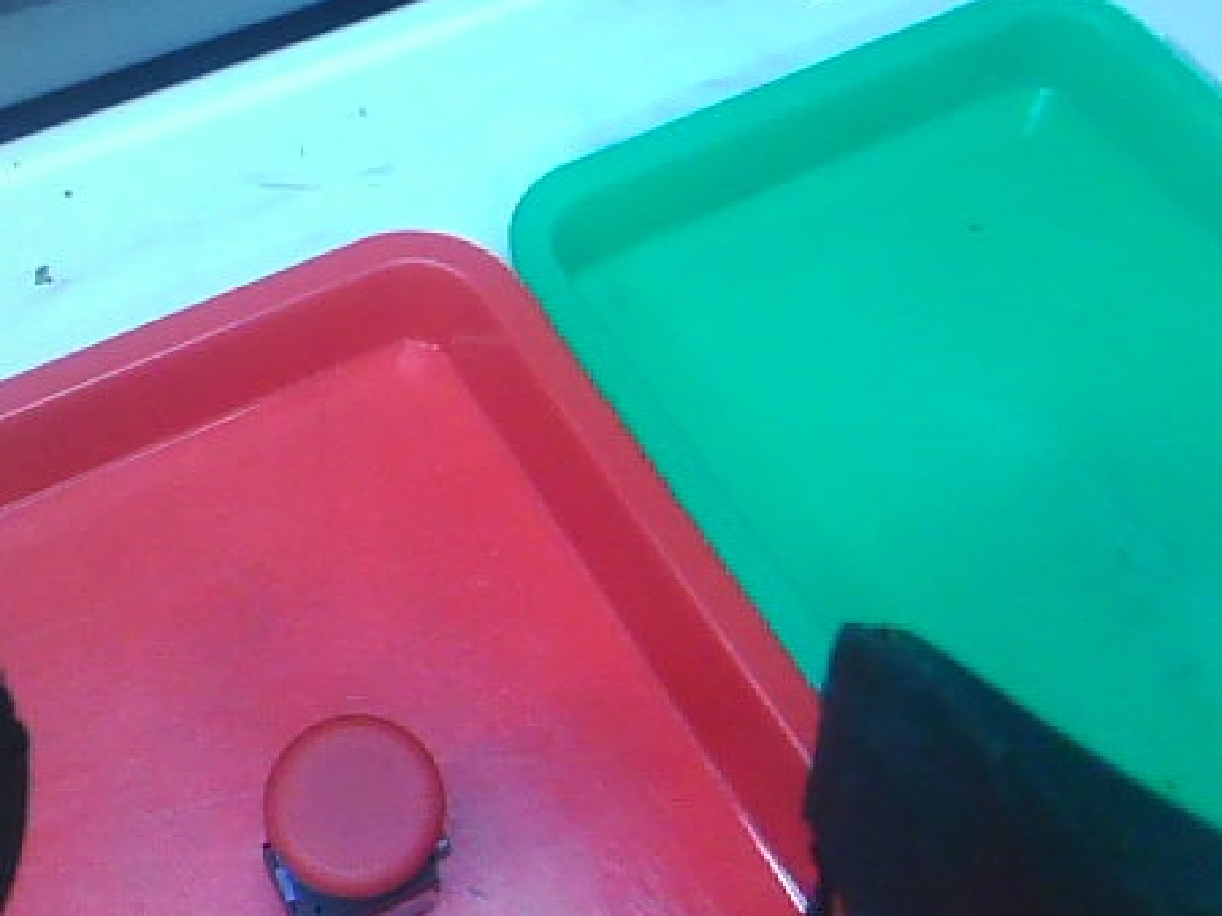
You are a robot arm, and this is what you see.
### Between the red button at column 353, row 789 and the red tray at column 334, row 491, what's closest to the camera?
Pretty sure it's the red button.

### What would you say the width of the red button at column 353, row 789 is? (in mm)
Looks like 37 mm.

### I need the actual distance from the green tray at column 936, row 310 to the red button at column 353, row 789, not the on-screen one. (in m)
I get 0.27 m.

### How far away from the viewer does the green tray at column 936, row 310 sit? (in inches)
18 in.

